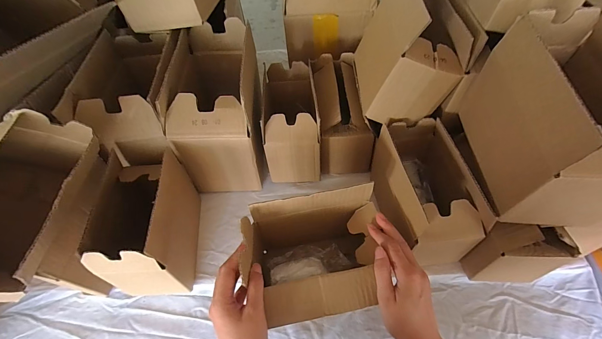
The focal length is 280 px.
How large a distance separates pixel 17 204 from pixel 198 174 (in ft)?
0.816

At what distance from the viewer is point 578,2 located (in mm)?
318

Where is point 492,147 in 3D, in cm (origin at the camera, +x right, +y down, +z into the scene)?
(22.9, -2.7, 34.0)

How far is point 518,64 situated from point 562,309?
0.380 metres

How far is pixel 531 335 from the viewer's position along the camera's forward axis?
1.345 ft

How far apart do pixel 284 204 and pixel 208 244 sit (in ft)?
0.696

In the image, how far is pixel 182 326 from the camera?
1.435 ft

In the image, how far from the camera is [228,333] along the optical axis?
0.307 metres

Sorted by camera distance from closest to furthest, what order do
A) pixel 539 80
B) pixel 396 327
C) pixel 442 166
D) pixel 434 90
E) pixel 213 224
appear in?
1. pixel 539 80
2. pixel 396 327
3. pixel 434 90
4. pixel 442 166
5. pixel 213 224

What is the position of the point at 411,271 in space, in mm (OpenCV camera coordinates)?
(131, 121, 337)

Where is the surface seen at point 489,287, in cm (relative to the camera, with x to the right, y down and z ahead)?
(29.7, 18.6, 44.8)

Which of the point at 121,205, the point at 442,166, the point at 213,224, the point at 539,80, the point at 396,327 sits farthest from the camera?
the point at 213,224

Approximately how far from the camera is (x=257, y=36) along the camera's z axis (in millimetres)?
2344

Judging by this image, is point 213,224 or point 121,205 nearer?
point 121,205

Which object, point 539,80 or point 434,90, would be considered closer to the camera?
point 539,80

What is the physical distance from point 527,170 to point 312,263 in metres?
0.289

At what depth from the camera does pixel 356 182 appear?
1.832 ft

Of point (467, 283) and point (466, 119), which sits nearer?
point (466, 119)

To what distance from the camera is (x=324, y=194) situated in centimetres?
37.8

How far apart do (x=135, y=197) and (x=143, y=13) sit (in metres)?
0.309

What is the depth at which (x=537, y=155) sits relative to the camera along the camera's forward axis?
26.4cm

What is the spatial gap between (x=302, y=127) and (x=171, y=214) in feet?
0.792

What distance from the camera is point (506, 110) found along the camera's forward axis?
309mm
